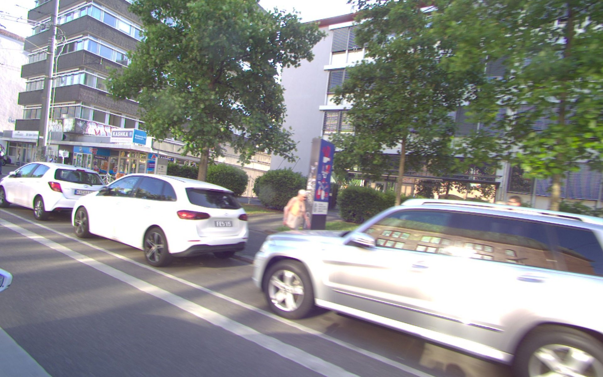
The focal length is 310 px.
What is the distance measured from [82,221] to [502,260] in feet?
25.1

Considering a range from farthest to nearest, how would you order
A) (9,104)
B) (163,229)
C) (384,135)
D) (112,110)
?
(9,104), (112,110), (384,135), (163,229)

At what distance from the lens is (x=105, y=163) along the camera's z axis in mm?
25893

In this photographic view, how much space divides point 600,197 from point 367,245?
815 inches

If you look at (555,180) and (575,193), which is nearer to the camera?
(555,180)

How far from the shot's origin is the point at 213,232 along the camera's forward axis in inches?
216

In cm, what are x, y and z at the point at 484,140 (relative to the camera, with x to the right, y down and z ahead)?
(543, -163, 925)

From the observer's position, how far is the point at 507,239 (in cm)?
292

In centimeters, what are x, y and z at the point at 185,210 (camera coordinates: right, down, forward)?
(-196, 22, 519)

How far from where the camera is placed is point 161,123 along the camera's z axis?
1061 cm

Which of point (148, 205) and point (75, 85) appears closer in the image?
point (148, 205)

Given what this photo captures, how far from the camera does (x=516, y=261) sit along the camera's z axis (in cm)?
277

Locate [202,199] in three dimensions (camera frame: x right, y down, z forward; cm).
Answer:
(-177, 4, 546)

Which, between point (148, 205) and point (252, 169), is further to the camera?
point (252, 169)

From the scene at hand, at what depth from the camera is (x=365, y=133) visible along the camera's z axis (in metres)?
11.8

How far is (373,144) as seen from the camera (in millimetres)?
10878

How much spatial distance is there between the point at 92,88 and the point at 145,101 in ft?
67.5

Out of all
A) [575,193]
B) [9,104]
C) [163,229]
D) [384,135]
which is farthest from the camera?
[9,104]

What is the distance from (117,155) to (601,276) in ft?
100.0

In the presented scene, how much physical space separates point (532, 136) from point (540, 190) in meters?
14.9

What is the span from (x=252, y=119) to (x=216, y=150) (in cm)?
247

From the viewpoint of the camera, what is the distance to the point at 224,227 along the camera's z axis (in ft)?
18.8

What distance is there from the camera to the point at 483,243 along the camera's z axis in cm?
314
